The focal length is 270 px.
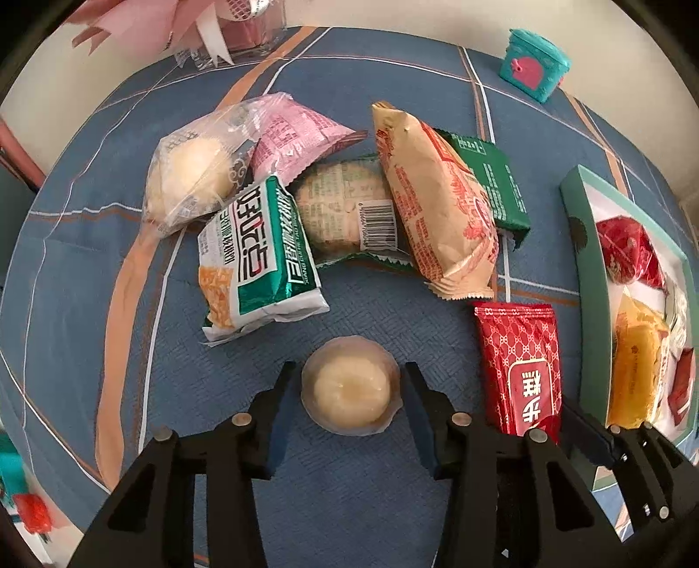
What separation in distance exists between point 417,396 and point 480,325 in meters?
0.056

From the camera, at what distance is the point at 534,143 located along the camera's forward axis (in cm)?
17.1

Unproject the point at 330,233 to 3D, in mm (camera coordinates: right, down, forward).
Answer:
(-8, -31, 124)

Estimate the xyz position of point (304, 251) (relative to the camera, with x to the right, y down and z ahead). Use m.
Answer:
(-0.019, -0.021, 0.115)

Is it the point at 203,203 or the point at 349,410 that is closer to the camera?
the point at 349,410

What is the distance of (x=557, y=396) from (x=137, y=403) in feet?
0.798

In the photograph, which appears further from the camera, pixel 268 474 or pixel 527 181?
pixel 527 181

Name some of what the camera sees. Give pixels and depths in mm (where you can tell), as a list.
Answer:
- green-and-white packet (258,258): 100 mm
- pale round pastry (349,393): 89 mm
- blue table (130,372): 120 mm
- clear-bagged bun (192,174)
- beige packet (437,209): 98 mm

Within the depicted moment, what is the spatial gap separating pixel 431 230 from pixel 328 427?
0.283 feet

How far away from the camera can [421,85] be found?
184 mm

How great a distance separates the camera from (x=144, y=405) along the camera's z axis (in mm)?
115

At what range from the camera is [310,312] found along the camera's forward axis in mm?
99

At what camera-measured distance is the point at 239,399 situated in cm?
12.0

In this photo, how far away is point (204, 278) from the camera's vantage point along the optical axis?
0.370ft

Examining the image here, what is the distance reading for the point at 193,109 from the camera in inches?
7.14

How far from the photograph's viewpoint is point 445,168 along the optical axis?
0.320 feet

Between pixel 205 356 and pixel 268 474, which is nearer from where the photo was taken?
pixel 268 474

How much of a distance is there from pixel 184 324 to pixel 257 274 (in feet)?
0.221
